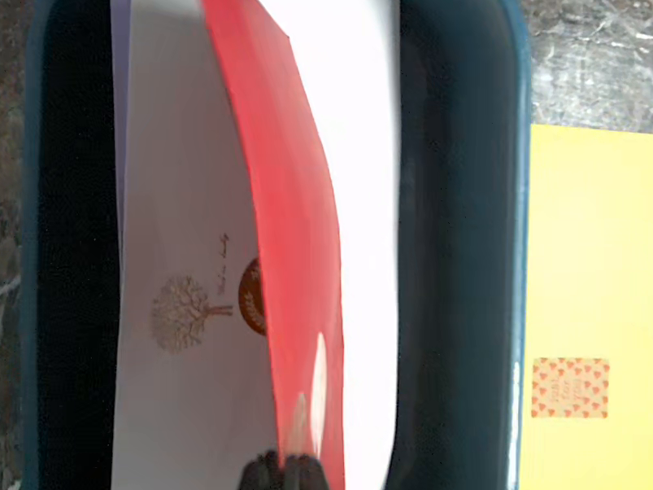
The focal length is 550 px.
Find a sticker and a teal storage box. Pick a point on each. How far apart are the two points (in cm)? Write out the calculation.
Sticker: at (568, 380), depth ≈ 25.2 cm
Teal storage box: at (449, 20), depth ≈ 20.8 cm
Offset in the image plane ≈ 16.0 cm
Depth offset = 25.2 − 20.8 = 4.4 cm
Total distance = √(offset in the image plane² + depth offset²) = √(16.0² + 4.4²) = 16.6 cm
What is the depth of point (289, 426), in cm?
8.8
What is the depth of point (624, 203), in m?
0.25
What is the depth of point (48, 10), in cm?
17.0
